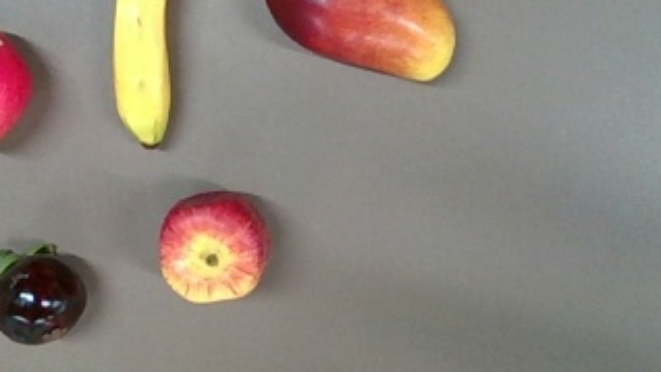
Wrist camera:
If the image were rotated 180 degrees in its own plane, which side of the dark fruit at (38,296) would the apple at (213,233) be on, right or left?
Left.
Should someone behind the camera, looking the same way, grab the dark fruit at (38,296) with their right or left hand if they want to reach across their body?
Right.
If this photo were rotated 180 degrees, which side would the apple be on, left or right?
Right.
